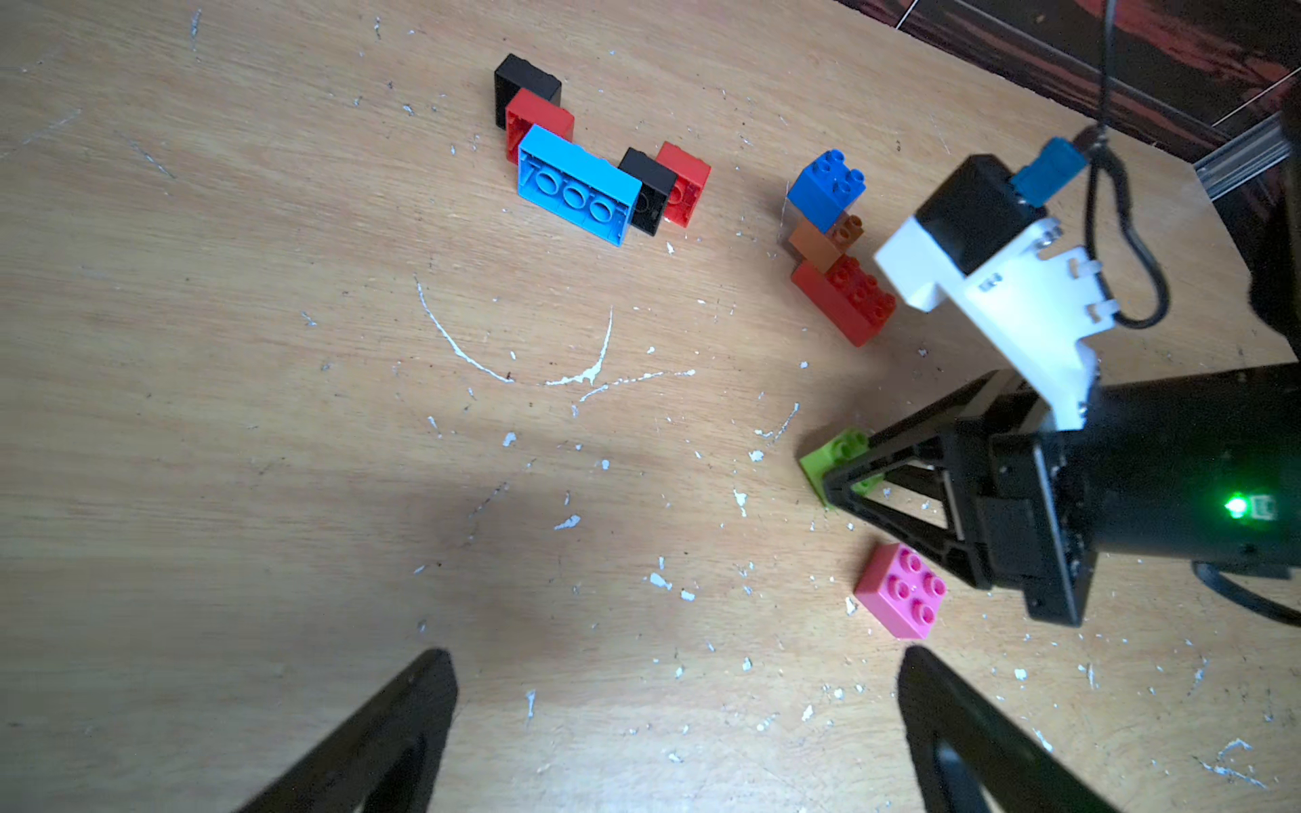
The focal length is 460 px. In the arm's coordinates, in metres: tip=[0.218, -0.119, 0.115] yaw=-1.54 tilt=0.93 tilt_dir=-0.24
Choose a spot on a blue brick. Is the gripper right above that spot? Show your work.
Blue brick: at (571, 181)
Spot straight below the gripper: (577, 646)
Offset right in the image ≈ -0.023 m
Offset up in the image ≈ 0.215 m
Image right, in the arm's axes = (cos(yaw), sin(yaw)) = (cos(-1.54), sin(-1.54)) = (0.031, -1.000)
Image up, in the arm's axes = (-sin(yaw), cos(yaw)) = (1.000, 0.031)
Move = offset right * image right + offset up * image up = -0.023 * (0.031, -1.000) + 0.215 * (1.000, 0.031) = (0.214, 0.030) m
New position = tip + move = (0.218, -0.119) + (0.214, 0.030) = (0.432, -0.089) m
Distance to move = sqrt(0.214^2 + 0.030^2) = 0.216 m
Lined up (within 0.02 m)? 0.216 >= 0.02, so no
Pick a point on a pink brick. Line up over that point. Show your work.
Pink brick: at (901, 591)
Spot straight below the gripper: (577, 646)
Offset right in the image ≈ 0.156 m
Offset up in the image ≈ 0.022 m
Image right, in the arm's axes = (cos(yaw), sin(yaw)) = (cos(-1.54), sin(-1.54)) = (0.031, -1.000)
Image up, in the arm's axes = (-sin(yaw), cos(yaw)) = (1.000, 0.031)
Move = offset right * image right + offset up * image up = 0.156 * (0.031, -1.000) + 0.022 * (1.000, 0.031) = (0.027, -0.155) m
New position = tip + move = (0.218, -0.119) + (0.027, -0.155) = (0.245, -0.274) m
Distance to move = sqrt(0.027^2 + (-0.155)^2) = 0.157 m
Lined up already (within 0.02 m)? 0.157 >= 0.02, so no
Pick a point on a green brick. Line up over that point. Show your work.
Green brick: at (837, 447)
Spot straight below the gripper: (577, 646)
Offset right in the image ≈ 0.126 m
Offset up in the image ≈ 0.088 m
Image right, in the arm's axes = (cos(yaw), sin(yaw)) = (cos(-1.54), sin(-1.54)) = (0.031, -1.000)
Image up, in the arm's axes = (-sin(yaw), cos(yaw)) = (1.000, 0.031)
Move = offset right * image right + offset up * image up = 0.126 * (0.031, -1.000) + 0.088 * (1.000, 0.031) = (0.092, -0.123) m
New position = tip + move = (0.218, -0.119) + (0.092, -0.123) = (0.310, -0.242) m
Distance to move = sqrt(0.092^2 + (-0.123)^2) = 0.154 m
Lined up already (within 0.02 m)? 0.154 >= 0.02, so no
